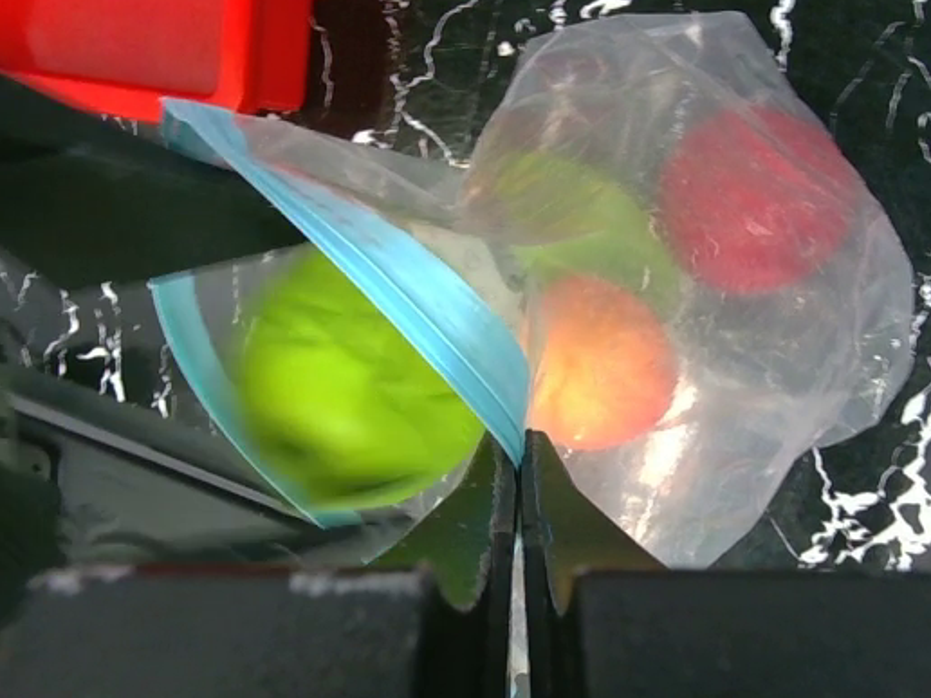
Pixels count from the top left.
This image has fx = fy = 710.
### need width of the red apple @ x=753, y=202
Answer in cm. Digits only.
8.5

